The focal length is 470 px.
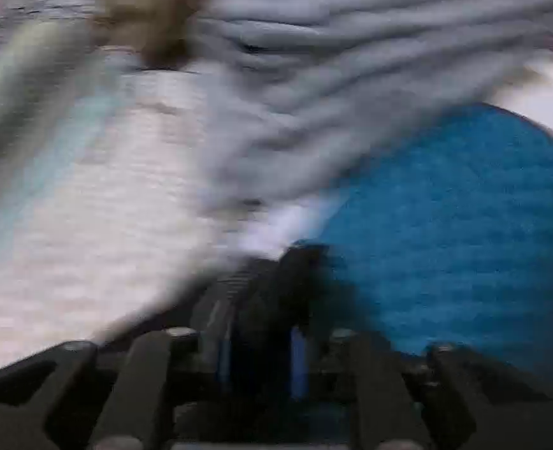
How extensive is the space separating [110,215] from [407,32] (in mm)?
246

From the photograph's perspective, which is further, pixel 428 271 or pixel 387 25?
pixel 387 25

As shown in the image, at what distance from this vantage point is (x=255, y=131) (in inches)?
9.27

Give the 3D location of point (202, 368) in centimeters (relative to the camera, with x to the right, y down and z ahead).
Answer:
(-1.5, 2.9, 9.2)

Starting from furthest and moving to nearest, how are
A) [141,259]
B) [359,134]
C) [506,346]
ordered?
[141,259] → [359,134] → [506,346]

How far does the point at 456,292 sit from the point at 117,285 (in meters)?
0.20

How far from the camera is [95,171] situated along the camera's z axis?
0.41 meters

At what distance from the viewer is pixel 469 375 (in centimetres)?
7.7

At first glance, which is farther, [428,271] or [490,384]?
[428,271]

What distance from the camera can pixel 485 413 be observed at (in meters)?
0.06

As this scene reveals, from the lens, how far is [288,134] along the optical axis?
226 mm

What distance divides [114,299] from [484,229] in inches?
8.19

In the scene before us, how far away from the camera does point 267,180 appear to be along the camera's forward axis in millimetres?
238

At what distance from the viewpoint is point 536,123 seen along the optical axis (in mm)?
204

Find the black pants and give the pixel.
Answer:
[269,294]

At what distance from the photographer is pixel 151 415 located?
0.07m

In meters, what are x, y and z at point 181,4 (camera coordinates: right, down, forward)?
(-0.077, -0.180, 0.354)

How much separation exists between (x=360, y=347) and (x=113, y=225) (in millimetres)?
274
